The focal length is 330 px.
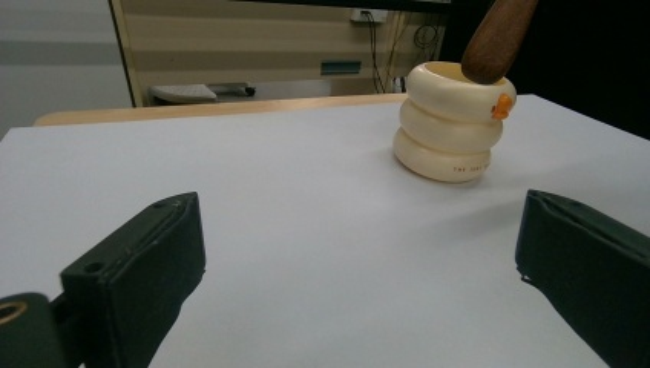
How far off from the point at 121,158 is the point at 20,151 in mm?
89

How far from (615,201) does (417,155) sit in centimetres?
21.1

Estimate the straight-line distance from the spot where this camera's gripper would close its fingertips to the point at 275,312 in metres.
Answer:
0.111

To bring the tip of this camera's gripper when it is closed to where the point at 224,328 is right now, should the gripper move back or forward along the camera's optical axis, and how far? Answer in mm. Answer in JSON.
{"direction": "forward", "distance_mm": 68}

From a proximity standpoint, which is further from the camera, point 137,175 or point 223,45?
point 223,45

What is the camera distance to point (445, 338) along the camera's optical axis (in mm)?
190

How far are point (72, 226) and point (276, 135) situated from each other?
213mm

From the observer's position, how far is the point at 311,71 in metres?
1.561

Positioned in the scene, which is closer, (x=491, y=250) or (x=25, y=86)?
(x=491, y=250)

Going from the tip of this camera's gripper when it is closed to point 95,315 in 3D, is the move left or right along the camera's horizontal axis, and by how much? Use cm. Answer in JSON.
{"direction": "left", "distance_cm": 4.8}

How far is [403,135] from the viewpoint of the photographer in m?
0.341

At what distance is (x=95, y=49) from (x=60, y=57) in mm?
106

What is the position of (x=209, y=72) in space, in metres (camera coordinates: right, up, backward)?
(-0.483, 0.463, -1.377)

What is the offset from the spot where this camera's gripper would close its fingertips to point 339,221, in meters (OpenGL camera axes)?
(0.002, -0.022, -0.155)

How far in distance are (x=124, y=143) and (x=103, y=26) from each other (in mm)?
1056

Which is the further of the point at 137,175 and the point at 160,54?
the point at 160,54

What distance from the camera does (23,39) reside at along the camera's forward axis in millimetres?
1030

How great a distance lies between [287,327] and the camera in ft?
0.611

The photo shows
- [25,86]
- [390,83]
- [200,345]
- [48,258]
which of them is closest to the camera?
[200,345]

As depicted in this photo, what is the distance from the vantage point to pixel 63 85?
1.134m

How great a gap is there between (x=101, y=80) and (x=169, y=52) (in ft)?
0.839

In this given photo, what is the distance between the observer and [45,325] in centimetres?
5.0

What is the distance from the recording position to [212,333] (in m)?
0.179

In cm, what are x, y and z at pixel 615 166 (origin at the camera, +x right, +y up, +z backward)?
(35.7, 2.2, -40.7)

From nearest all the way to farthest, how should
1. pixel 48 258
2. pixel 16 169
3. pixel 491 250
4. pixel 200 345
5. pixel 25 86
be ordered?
pixel 200 345 → pixel 48 258 → pixel 491 250 → pixel 16 169 → pixel 25 86

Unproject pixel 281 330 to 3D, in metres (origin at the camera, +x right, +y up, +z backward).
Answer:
(-0.025, -0.081, -0.184)

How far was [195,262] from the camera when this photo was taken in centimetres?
8.4
